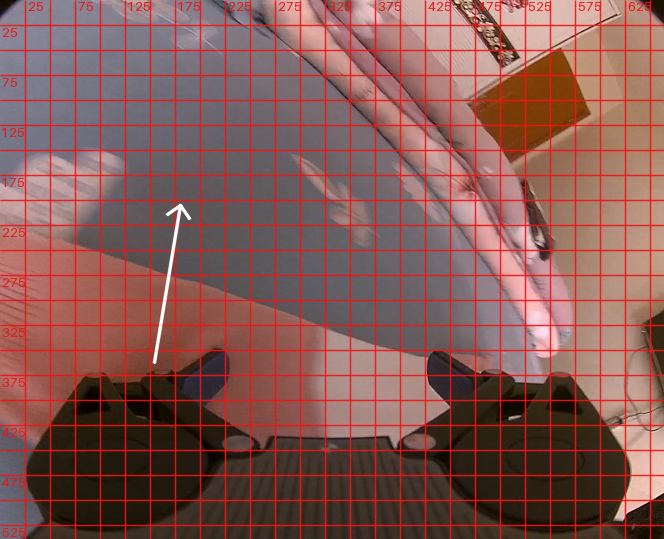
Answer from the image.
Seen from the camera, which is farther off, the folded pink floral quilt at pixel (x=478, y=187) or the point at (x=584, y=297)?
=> point at (x=584, y=297)
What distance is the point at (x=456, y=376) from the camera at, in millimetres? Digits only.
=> 112
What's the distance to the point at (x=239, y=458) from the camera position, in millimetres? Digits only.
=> 60
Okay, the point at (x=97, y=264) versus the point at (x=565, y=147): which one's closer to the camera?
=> point at (x=97, y=264)
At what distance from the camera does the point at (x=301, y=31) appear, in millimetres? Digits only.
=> 466
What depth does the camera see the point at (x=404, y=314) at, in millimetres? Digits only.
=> 330
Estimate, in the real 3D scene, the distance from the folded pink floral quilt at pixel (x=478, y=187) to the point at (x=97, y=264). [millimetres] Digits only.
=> 775
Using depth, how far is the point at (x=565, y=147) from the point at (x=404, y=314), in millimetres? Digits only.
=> 3079
